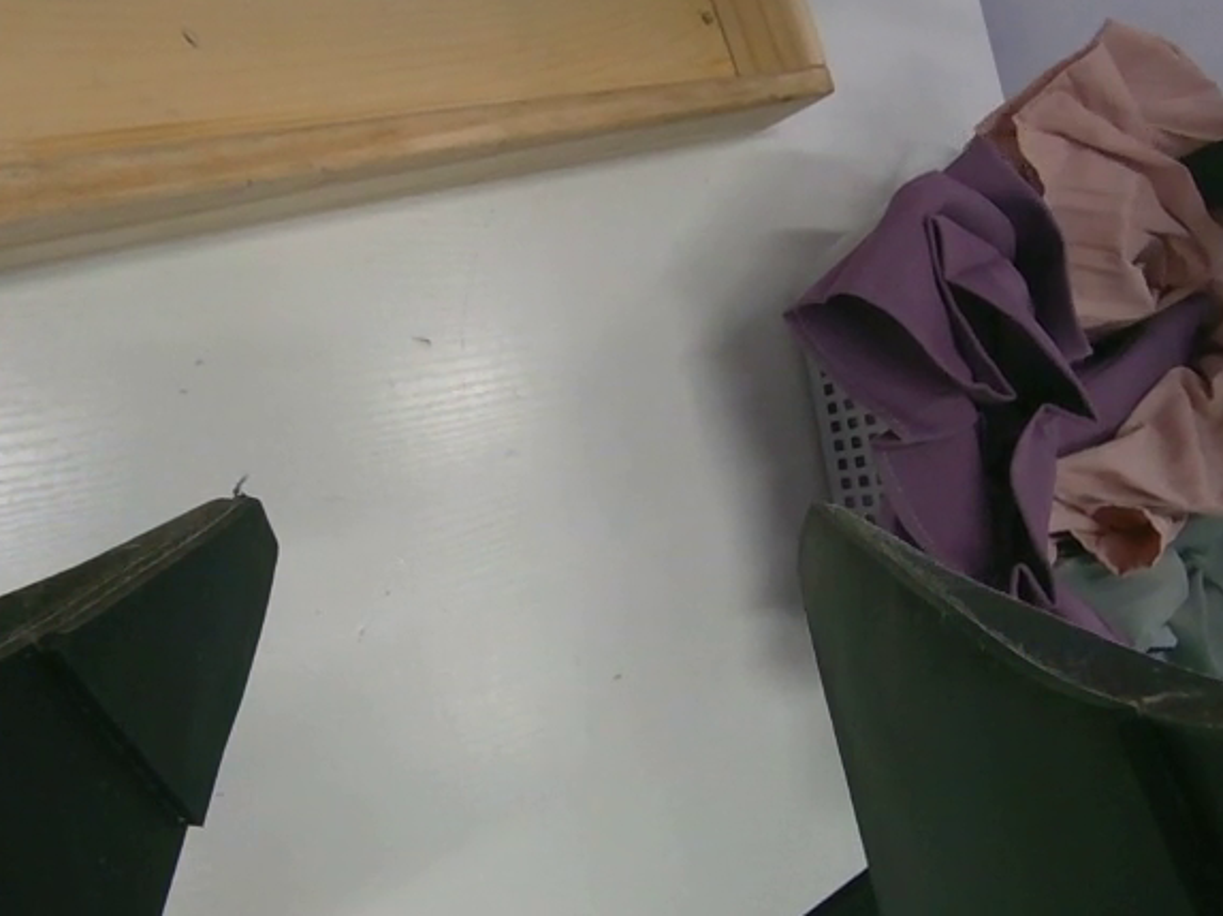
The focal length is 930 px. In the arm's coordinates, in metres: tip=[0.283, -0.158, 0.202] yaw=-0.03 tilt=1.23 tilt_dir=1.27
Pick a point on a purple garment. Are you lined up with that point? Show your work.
Purple garment: pixel (935, 323)
Spot straight below the gripper: (188, 578)
Offset right in the image ≈ 0.272 m
Offset up in the image ≈ 0.117 m
Image right, in the arm's axes = (cos(yaw), sin(yaw)) = (cos(-0.03), sin(-0.03)) = (1.000, -0.030)
Image up, in the arm's axes = (-sin(yaw), cos(yaw)) = (0.030, 1.000)
Move = offset right × image right + offset up × image up = 0.272 × (1.000, -0.030) + 0.117 × (0.030, 1.000) = (0.276, 0.109) m
Target = tip + move = (0.283, -0.158) + (0.276, 0.109) = (0.559, -0.049) m
Distance to move = √(0.276² + 0.109²) = 0.297 m
Lined up (within 0.02 m)? 0.297 ≥ 0.02, so no
